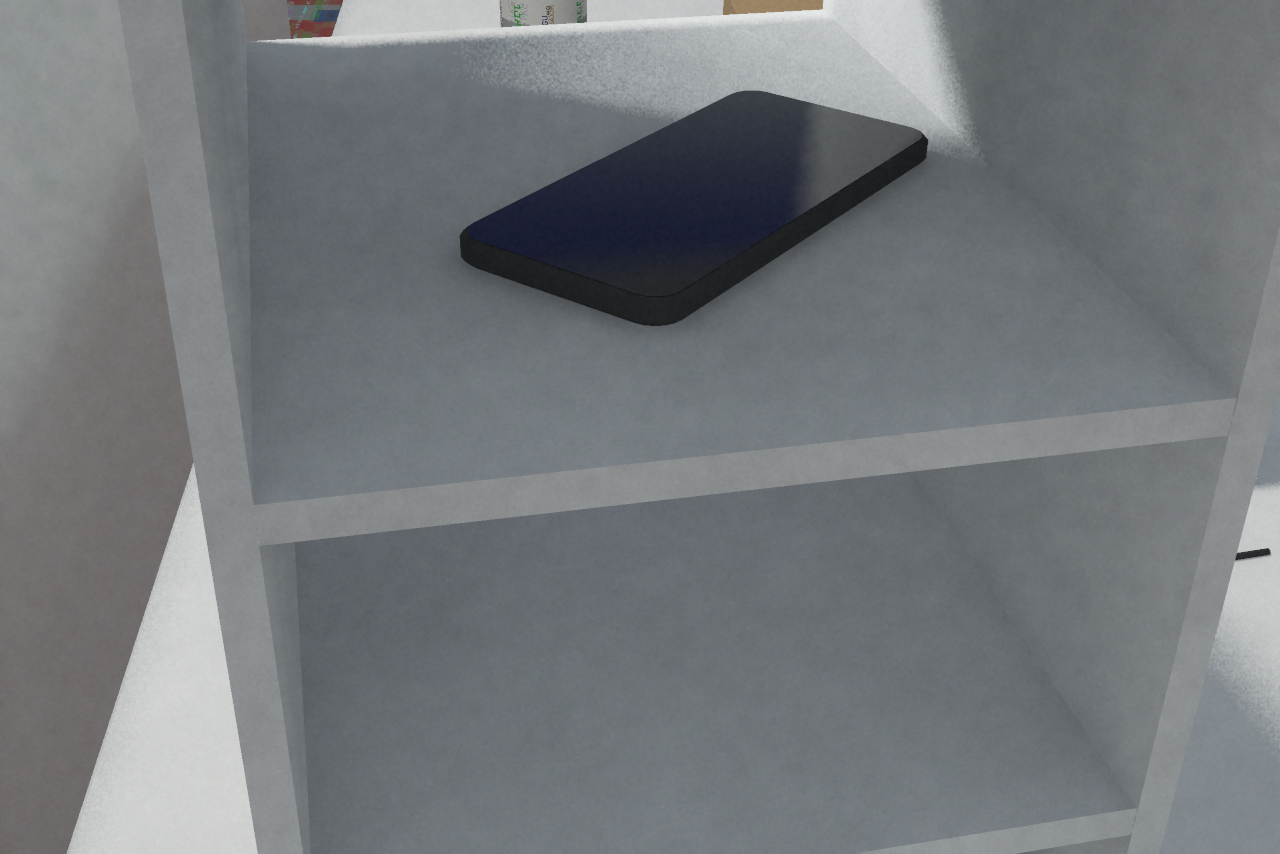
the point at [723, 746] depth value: 0.462 meters
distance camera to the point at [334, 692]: 0.481 meters
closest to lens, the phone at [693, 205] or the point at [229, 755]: the phone at [693, 205]
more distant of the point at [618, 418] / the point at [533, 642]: the point at [533, 642]
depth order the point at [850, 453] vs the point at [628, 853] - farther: the point at [628, 853]
